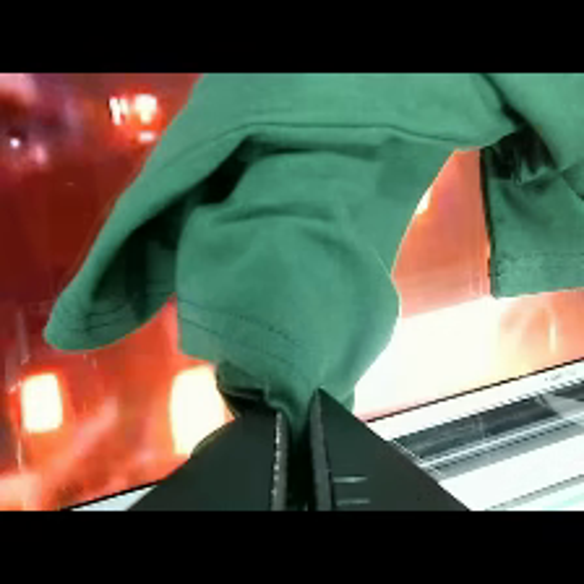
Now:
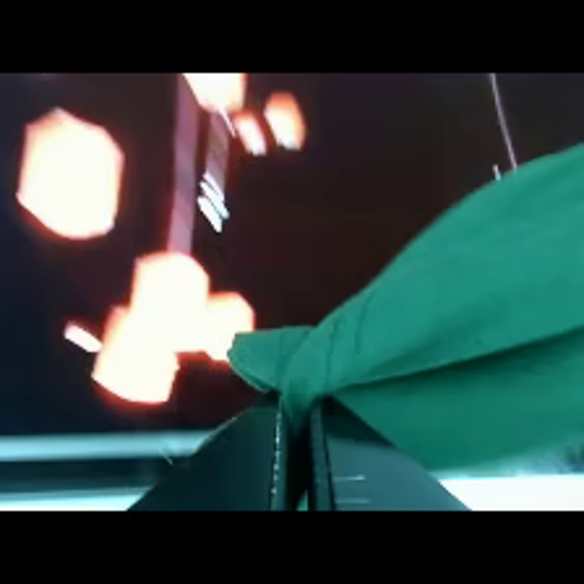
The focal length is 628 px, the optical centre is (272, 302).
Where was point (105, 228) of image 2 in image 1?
out of view
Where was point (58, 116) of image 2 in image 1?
out of view
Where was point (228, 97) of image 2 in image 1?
out of view
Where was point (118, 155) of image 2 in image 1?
out of view
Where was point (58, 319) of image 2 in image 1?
out of view
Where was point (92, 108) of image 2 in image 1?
out of view
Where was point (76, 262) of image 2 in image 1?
out of view
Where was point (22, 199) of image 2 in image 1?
out of view
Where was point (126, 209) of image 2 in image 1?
out of view
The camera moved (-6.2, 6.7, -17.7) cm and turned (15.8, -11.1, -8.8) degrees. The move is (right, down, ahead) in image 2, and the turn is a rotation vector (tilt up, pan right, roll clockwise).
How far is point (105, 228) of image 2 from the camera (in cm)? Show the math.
Match in image 1: out of view, so can't triangulate
Depth by eye: about 42.6 cm
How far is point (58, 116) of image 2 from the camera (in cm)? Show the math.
Match in image 1: out of view, so can't triangulate
Depth by eye: about 43.1 cm
